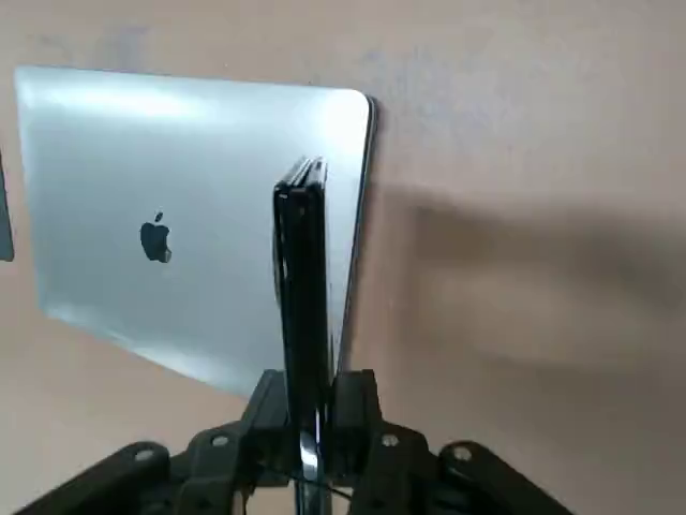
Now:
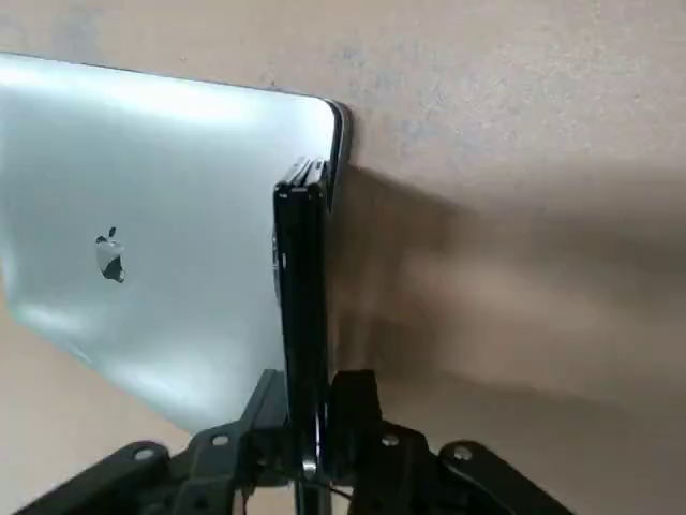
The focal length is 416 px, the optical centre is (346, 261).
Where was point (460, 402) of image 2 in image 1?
[475, 324]
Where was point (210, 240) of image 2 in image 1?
[257, 214]
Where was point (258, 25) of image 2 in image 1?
[297, 35]
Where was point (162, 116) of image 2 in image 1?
[211, 112]
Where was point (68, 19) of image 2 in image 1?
[114, 35]
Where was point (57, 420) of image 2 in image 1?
[87, 408]
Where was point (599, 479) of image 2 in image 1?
[585, 367]
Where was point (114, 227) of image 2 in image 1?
[161, 213]
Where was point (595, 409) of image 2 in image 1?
[579, 312]
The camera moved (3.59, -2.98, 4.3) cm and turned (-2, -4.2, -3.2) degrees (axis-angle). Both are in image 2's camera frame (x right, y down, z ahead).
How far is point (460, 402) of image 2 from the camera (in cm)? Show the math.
In image 1: (475, 324)
Lens distortion: small
Corrected for the turn = (475, 324) rotated by (2, 4.2, 3.2) degrees = (505, 319)
Parallax in y = 319 − 402 = -83 px
Pixels from centre = 319 − 261 = 58 px
Depth = (focal length × move down − pixels from centre × move ahead) / parallax = (416 × (-2.98) − 58 × 4.3) / (-83) = (-1239.68 − 249.4) / (-83) = -1489.08 / (-83) = 17.9 cm
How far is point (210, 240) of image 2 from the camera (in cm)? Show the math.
In image 1: (257, 214)
Lens distortion: small
Corrected for the turn = (257, 214) rotated by (2, 4.2, 3.2) degrees = (291, 196)
Parallax in x = 291 − 210 = 81 px
Pixels from centre = 291 − 346 = -55 px
Depth = (focal length × move right − pixels from centre × move ahead) / parallax = (416 × 3.59 − (-55) × 4.3) / 81 = (1493.44 − (-236.5)) / 81 = 1729.94 / 81 = 21.4 cm
